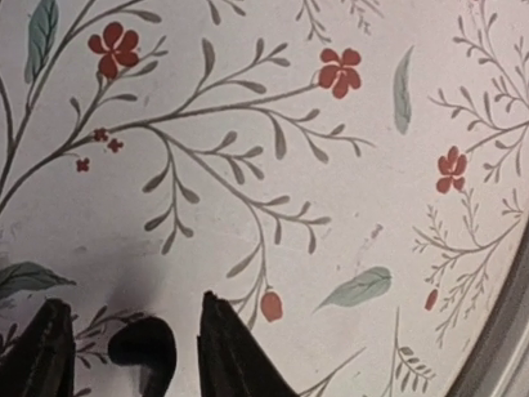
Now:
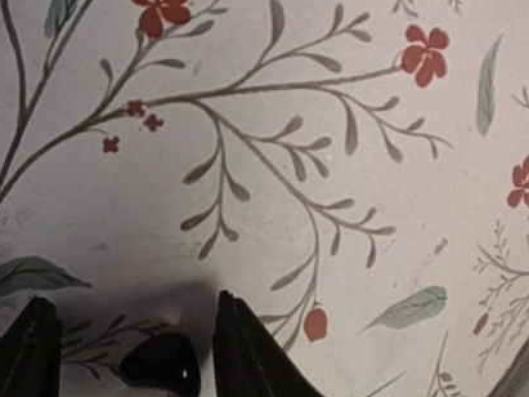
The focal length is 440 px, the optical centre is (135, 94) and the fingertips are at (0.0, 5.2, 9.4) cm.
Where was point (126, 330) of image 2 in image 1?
[108, 320]
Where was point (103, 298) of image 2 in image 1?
[87, 293]
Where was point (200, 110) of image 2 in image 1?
[151, 132]
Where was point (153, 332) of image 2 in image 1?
[130, 321]
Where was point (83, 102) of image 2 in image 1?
[58, 132]
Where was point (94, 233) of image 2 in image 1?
[75, 239]
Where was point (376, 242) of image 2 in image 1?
[314, 231]
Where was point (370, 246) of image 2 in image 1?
[309, 235]
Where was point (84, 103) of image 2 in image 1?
[59, 133]
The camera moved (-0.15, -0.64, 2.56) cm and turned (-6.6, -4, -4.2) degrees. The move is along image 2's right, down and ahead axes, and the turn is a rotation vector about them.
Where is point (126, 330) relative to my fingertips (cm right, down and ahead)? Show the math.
Same point in image 1: (108, 320)
Lens distortion: significant, but it mostly cancels in the depth
With the camera's turn undone = (108, 320) rotated by (6.6, 4, 4.2) degrees = (126, 257)
Disparity in y = 257 - 330 = -73 px
Pixels from centre = 257 - 94 = 163 px
Depth = (focal length * move down - pixels from centre * move ahead) / disparity = (440 * (-0.64) - 163 * 2.56) / (-73) = (-281.6 - 417.28) / (-73) = -698.88 / (-73) = 9.6 cm
Right of the camera ~ -0.2 cm
Down from the camera ~ 5.7 cm
Offset = (right, down, depth) - fingertips = (-0.2, 5.7, 9.6) - (0.0, 5.2, 9.4) = (-0.2, 0.5, 0.2) cm
Between the fingers? yes
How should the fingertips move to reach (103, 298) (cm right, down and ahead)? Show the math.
Same point in image 1: (87, 293)
Lens distortion: significant, but it mostly cancels in the depth
With the camera's turn undone = (87, 293) rotated by (6.6, 4, 4.2) degrees = (107, 231)
Disparity in y = 231 - 298 = -67 px
Pixels from centre = 231 - 94 = 137 px
Depth = (focal length * move down - pixels from centre * move ahead) / disparity = (440 * (-0.64) - 137 * 2.56) / (-67) = (-281.6 - 350.72) / (-67) = -632.32 / (-67) = 9.4 cm
Right of the camera ~ -0.7 cm
Down from the camera ~ 4.7 cm
Offset = (right, down, depth) - fingertips = (-0.7, 4.7, 9.4) - (0.0, 5.2, 9.4) = (-0.7, -0.5, 0.0) cm
Between the fingers? yes
